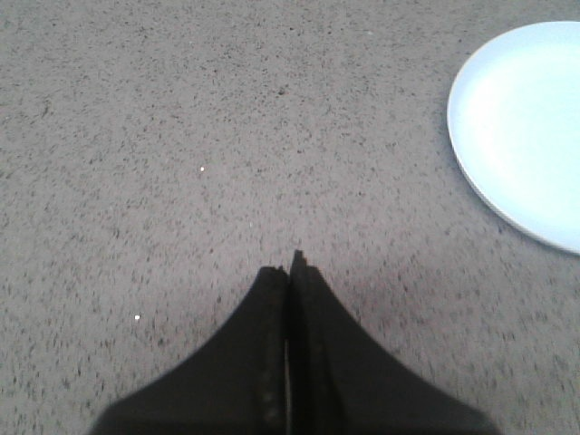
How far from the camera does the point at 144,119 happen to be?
33.6 cm

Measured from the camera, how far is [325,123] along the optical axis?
324mm

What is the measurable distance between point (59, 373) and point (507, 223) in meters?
0.285

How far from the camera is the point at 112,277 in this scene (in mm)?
282

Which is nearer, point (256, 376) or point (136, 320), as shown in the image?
point (256, 376)

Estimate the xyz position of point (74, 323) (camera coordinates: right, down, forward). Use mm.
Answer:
(-131, 76, 271)

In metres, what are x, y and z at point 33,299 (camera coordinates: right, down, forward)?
(-0.161, 0.064, 0.279)

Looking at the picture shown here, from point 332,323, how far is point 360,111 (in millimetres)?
257

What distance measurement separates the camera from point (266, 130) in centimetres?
32.5

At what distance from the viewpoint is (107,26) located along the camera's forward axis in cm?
38.1

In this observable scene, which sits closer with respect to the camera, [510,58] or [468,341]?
[468,341]

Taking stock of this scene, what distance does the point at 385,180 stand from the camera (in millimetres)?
301

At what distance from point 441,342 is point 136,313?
0.593 feet

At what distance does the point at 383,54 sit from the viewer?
0.349 metres

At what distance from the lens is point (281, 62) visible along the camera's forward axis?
13.87 inches

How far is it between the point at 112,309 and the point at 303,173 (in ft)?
0.488

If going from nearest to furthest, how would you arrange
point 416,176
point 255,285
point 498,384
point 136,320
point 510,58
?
point 255,285 < point 498,384 < point 136,320 < point 416,176 < point 510,58

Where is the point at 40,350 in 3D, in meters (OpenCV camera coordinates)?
(-0.148, 0.090, 0.265)

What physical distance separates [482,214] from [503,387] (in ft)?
0.335

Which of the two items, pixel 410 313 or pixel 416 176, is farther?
pixel 416 176

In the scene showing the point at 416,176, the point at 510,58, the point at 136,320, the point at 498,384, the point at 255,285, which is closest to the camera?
the point at 255,285

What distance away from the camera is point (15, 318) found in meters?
0.275

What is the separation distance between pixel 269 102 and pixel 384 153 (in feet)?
0.311
